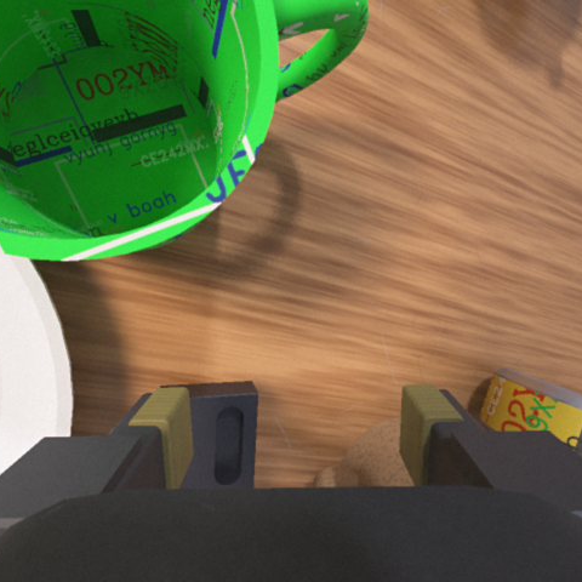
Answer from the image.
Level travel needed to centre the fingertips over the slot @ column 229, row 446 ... 33 millimeters
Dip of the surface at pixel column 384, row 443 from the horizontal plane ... 88 deg
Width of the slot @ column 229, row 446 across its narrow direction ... 12 millimeters
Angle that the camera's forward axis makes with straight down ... 19 deg
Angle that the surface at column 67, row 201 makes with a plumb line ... 90 deg
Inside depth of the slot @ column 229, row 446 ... 8 millimeters
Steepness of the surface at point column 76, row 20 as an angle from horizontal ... 90 deg
